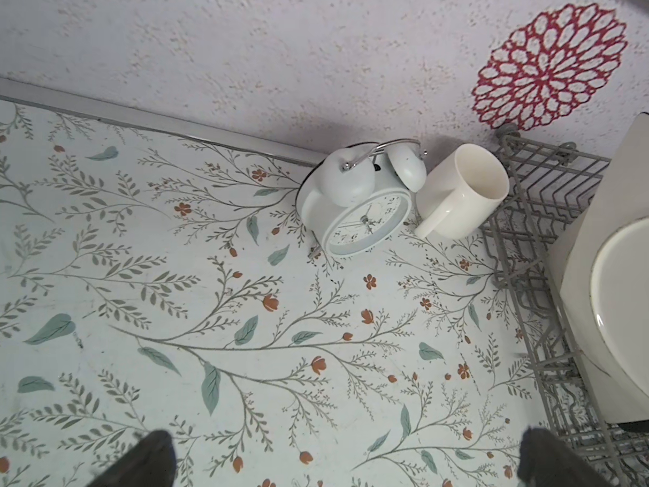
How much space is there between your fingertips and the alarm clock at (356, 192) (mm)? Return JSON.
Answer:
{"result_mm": 213}
